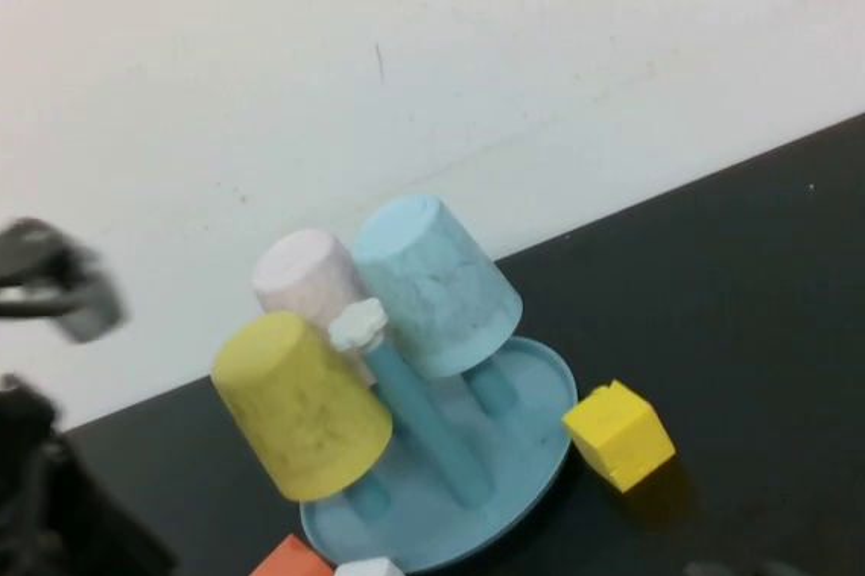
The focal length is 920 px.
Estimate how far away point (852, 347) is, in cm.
38.9
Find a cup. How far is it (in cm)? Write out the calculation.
Location: (315, 426)
Opposite edges: (249, 324), (354, 481)
Span in pixels = √((354 − 249)² + (481 − 324)²) = 189 px
Actual span ≈ 8.3 cm
Depth = focal length × actual span / span in pixels = 920 × 8.3 / 189 = 40.4 cm
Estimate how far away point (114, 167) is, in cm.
54.5
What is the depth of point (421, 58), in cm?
49.0
